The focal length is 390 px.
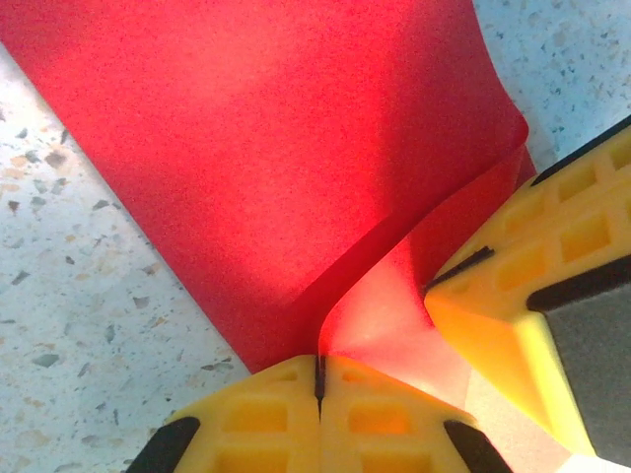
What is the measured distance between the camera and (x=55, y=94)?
7.2 cm

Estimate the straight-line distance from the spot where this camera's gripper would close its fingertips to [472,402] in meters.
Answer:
0.05

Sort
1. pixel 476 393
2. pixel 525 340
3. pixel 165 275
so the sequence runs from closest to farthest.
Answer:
pixel 525 340 → pixel 165 275 → pixel 476 393

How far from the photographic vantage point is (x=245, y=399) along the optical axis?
2.71 inches

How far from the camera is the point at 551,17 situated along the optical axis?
103 millimetres

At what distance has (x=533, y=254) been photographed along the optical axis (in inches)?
2.73

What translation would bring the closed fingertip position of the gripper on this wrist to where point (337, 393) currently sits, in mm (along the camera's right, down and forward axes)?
(3, -6, -24)

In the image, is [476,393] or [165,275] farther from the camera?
[476,393]

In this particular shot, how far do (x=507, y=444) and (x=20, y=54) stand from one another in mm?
157

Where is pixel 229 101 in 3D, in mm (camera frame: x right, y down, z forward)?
(-18, -28, 81)

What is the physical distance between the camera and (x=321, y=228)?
0.295 feet

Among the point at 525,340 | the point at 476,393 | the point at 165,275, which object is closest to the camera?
the point at 525,340

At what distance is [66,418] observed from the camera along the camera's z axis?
8.0 centimetres

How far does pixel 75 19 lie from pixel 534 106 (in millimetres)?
111

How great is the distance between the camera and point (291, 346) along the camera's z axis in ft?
0.30

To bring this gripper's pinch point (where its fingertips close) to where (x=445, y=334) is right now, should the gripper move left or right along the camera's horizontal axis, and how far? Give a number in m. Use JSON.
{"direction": "right", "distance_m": 0.030}

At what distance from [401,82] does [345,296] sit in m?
0.05

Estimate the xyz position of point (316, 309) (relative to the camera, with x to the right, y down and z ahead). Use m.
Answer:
(0.000, 0.018, 0.092)

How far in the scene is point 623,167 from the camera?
0.07 metres

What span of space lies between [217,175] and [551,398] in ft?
0.25

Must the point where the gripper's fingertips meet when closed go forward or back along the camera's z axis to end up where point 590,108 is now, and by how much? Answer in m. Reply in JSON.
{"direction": "forward", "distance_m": 0.018}

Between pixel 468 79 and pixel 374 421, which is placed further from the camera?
pixel 468 79

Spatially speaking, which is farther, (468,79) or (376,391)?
(468,79)

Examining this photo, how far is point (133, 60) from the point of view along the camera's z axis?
0.248 feet

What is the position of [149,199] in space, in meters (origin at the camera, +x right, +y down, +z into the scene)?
(-0.034, -0.008, 0.079)

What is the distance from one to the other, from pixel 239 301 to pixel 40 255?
4.0cm

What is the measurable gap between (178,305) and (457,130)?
80 millimetres
